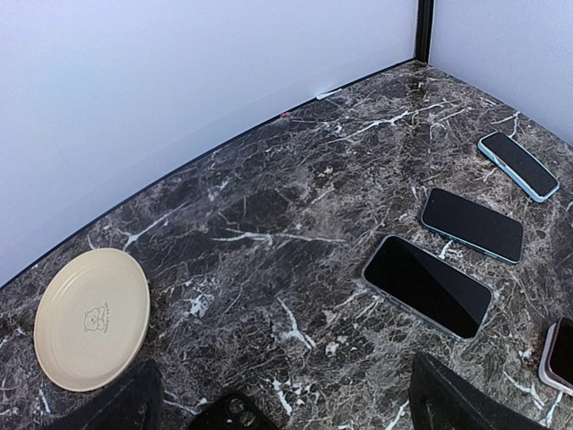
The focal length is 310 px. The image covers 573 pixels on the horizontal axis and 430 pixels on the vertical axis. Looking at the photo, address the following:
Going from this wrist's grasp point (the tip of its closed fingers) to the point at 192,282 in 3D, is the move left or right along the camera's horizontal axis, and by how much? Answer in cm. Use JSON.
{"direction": "left", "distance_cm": 10.9}

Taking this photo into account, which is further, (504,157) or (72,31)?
(504,157)

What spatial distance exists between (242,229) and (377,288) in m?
0.188

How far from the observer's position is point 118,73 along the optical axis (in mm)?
372

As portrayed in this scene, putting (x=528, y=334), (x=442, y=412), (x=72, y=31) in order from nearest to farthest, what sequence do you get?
(x=442, y=412) → (x=528, y=334) → (x=72, y=31)

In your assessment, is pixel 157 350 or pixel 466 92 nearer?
pixel 157 350

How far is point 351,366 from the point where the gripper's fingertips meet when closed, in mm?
217

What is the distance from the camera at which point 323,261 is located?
356 mm

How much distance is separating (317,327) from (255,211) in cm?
18.1

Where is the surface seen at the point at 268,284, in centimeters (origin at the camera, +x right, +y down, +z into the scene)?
(-1.3, 7.8, 34.8)

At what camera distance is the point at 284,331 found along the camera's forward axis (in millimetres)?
310

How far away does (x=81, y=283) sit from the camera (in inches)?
14.52

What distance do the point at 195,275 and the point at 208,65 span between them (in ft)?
1.066

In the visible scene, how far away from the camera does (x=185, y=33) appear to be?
392 mm

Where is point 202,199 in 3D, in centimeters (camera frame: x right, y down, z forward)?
(-11.4, -2.5, 45.0)

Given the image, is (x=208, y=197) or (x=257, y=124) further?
(x=257, y=124)

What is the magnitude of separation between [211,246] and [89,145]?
0.840 ft

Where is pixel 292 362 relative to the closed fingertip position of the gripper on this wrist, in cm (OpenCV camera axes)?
(1.1, 9.3, 19.5)

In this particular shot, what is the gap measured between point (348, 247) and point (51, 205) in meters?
0.472

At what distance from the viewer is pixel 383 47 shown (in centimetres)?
62.7

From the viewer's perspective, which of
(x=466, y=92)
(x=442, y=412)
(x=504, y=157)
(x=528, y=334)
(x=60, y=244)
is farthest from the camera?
(x=466, y=92)

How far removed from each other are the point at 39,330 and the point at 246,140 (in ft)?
1.482

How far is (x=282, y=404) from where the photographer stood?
0.261m

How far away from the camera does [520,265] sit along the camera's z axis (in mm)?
300

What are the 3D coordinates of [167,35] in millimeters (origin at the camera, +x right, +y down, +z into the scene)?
(-164, -266, 379)

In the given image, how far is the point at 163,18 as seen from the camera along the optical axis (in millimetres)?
359

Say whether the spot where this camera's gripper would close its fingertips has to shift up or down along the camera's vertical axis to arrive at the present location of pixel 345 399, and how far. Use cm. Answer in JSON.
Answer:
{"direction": "down", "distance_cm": 12.2}
